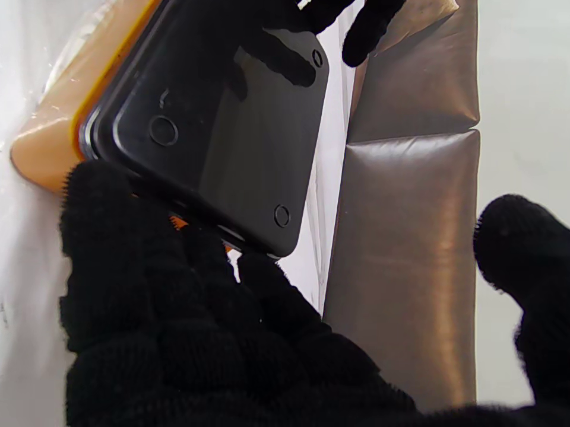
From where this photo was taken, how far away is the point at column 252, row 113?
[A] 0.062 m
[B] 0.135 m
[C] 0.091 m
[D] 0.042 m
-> [B]
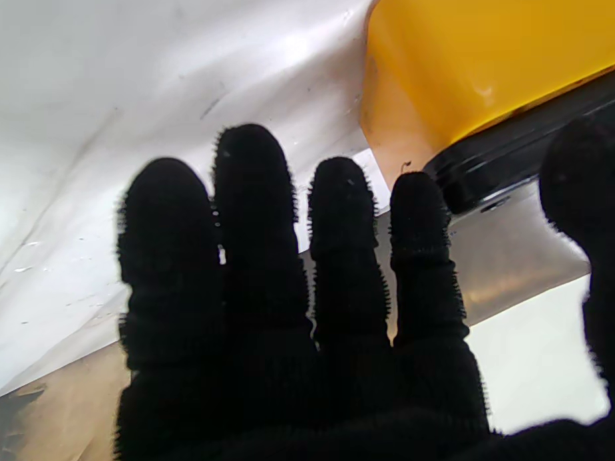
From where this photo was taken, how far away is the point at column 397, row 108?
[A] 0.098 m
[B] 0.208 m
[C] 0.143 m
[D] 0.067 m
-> [C]
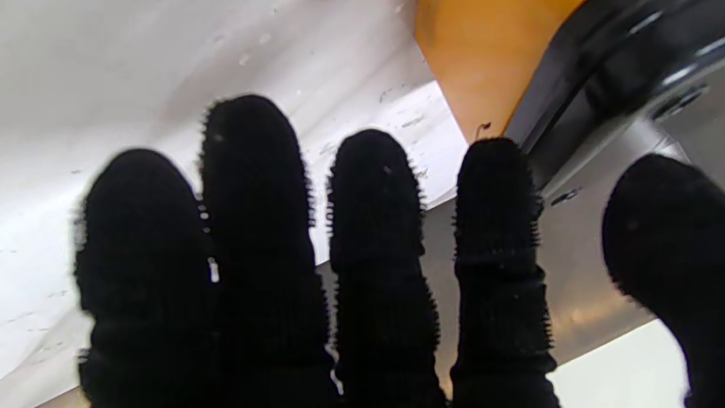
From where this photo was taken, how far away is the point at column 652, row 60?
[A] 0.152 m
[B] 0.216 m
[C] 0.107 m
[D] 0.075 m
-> [D]
